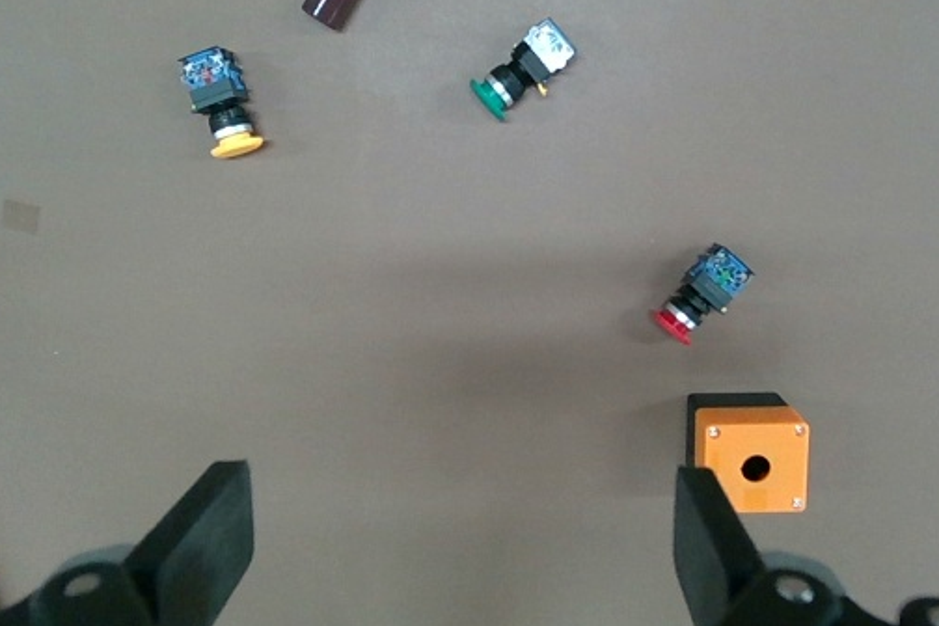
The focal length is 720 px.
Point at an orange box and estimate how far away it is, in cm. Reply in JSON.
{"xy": [749, 438], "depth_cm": 53.5}
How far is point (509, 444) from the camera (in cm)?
60.4
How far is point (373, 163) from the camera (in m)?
0.57
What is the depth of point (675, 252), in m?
0.58
